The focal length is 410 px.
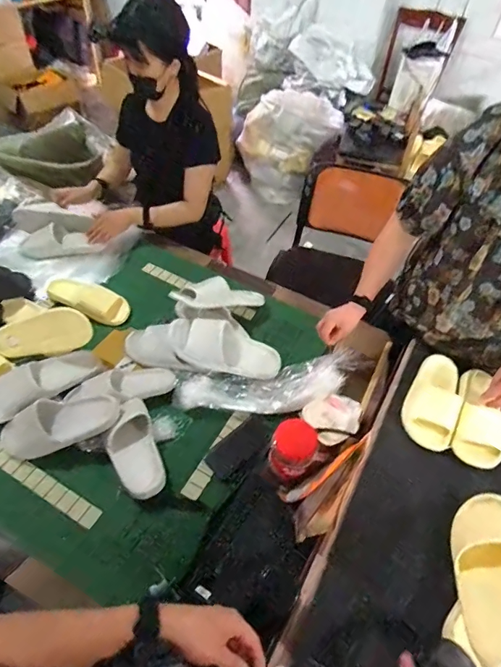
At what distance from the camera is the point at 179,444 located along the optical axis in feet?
3.012

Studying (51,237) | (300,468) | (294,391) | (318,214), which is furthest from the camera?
(318,214)

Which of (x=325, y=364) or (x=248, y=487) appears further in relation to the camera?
(x=325, y=364)

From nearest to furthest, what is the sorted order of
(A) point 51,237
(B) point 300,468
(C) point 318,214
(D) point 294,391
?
(B) point 300,468
(D) point 294,391
(A) point 51,237
(C) point 318,214

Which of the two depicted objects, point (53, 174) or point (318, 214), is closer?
point (53, 174)

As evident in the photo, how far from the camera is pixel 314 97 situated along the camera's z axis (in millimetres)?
2505

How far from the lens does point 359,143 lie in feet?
8.092

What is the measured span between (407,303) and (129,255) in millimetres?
834

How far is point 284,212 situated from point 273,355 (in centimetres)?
169.7

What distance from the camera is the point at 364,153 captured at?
96.73 inches

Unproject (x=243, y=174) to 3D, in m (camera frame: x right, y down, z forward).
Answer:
(-0.044, -1.013, 2.608)

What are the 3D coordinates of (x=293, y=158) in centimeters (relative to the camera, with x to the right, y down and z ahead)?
(26.6, -108.5, 252.7)

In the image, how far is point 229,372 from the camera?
1.017 m

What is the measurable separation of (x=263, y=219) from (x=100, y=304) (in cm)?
164.5

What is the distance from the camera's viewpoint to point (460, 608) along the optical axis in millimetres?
651

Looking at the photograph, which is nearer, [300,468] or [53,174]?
[300,468]

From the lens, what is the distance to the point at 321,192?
213.6 centimetres

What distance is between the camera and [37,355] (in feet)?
3.278

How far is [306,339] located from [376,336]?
0.685 ft

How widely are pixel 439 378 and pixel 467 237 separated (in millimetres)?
312

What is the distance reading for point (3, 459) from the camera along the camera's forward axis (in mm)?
854

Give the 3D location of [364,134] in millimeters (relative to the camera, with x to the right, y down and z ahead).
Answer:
(688, -1203, 2467)

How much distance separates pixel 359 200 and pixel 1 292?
1.715 metres
